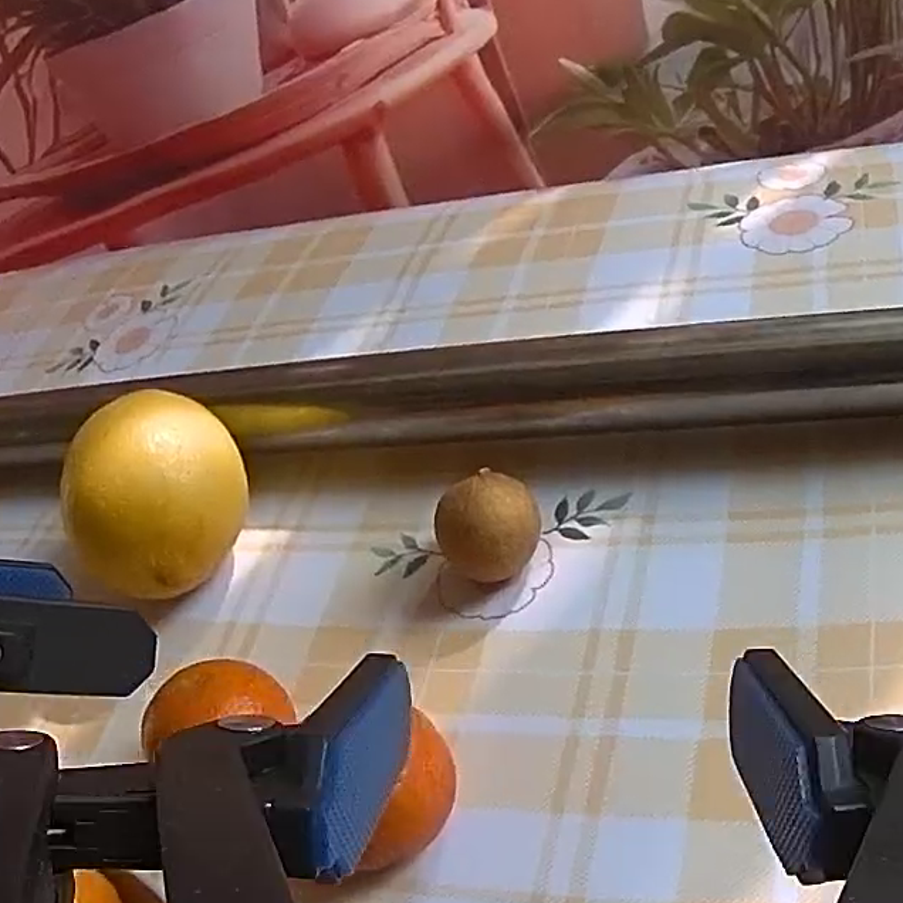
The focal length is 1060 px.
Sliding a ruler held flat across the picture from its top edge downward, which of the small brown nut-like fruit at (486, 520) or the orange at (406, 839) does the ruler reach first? the small brown nut-like fruit
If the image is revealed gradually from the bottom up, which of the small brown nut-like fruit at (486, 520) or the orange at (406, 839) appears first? the orange
